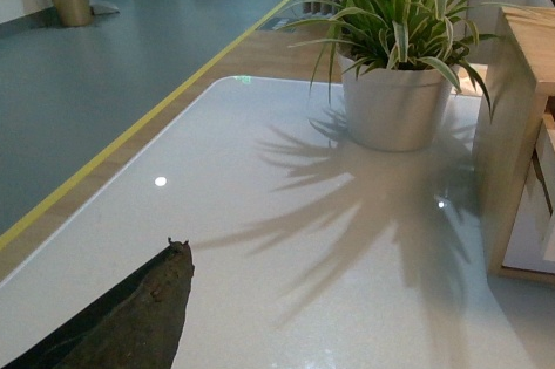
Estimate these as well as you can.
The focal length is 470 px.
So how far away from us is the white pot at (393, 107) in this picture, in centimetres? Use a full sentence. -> The range from the camera to the white pot at (393, 107) is 63.2 cm.
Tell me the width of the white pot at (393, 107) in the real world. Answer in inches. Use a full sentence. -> The true width of the white pot at (393, 107) is 5.4 in.
